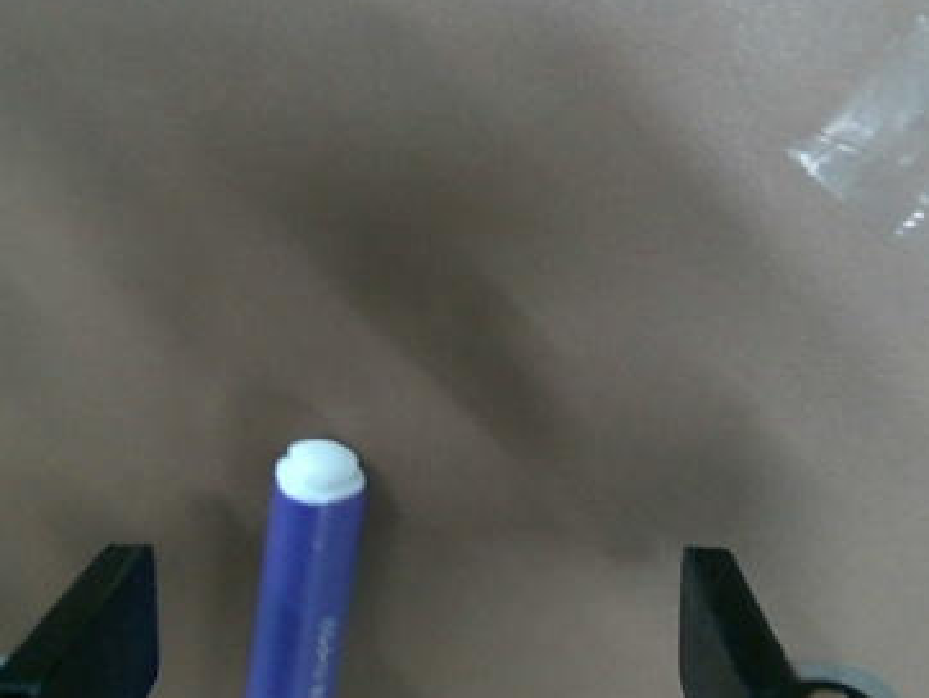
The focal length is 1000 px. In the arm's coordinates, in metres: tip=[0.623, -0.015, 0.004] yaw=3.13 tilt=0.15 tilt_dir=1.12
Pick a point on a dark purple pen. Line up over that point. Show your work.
Dark purple pen: at (306, 629)
Spot straight below the gripper: (425, 544)
Gap right in the picture ≈ -0.020 m
Gap up in the picture ≈ -0.012 m
Picture right, in the arm's axes = (cos(yaw), sin(yaw)) = (cos(3.13), sin(3.13)) = (-1.000, 0.012)
Picture up, in the arm's axes = (-sin(yaw), cos(yaw)) = (-0.012, -1.000)
Move = gap right * picture right + gap up * picture up = -0.020 * (-1.000, 0.012) + (-0.012) * (-0.012, -1.000) = (0.020, 0.012) m
Goal = tip + move = (0.623, -0.015) + (0.020, 0.012) = (0.643, -0.003) m
Distance to move = sqrt(0.020^2 + 0.012^2) = 0.023 m
Already lined up (within 0.02 m)? 0.023 >= 0.02, so no
